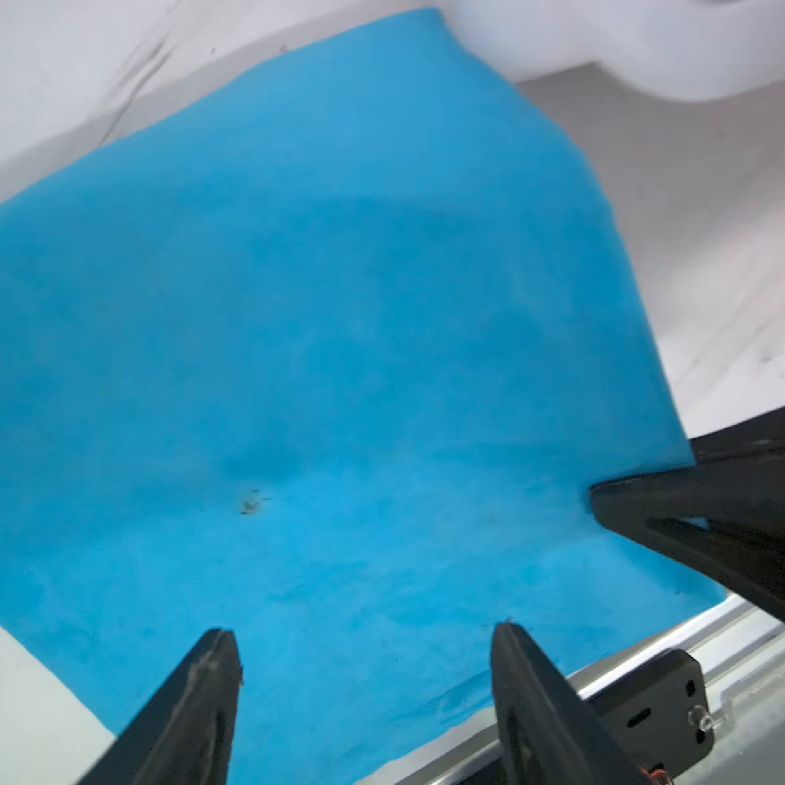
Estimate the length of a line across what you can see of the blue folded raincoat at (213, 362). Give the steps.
True size ≈ 24.0 cm
Edges: (100, 150), (419, 746)
Size in pixels = √((419 - 100)² + (746 - 150)²) = 676 px
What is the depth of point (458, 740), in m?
0.225
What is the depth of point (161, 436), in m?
0.138
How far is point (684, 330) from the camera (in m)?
0.209
